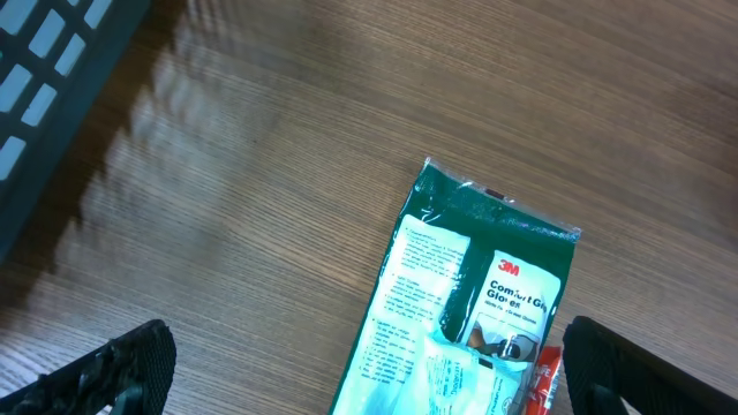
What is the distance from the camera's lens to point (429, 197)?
0.914 ft

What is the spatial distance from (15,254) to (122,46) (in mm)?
170

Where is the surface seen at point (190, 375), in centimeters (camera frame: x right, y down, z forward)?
(-12.4, 11.4, 25.5)

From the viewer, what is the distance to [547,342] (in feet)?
0.92

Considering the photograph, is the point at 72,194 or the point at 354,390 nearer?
the point at 354,390

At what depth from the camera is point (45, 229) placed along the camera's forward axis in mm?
263

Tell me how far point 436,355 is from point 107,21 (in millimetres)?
323

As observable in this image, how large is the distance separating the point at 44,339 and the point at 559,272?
1.205 feet

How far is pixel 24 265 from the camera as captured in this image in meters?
0.26

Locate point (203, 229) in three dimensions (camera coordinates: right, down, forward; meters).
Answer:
(-0.122, 0.015, 0.273)

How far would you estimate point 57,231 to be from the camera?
26.3 centimetres

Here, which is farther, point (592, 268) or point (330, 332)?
point (592, 268)

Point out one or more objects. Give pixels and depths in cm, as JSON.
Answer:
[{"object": "glove package", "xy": [473, 311], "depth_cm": 26.6}, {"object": "basket", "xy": [46, 69], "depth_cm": 23.1}]

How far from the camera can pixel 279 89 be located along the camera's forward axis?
296 mm

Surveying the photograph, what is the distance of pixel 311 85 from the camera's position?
11.79 inches

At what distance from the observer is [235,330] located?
0.26 metres

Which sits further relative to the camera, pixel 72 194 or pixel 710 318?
pixel 710 318

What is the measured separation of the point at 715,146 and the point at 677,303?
143mm
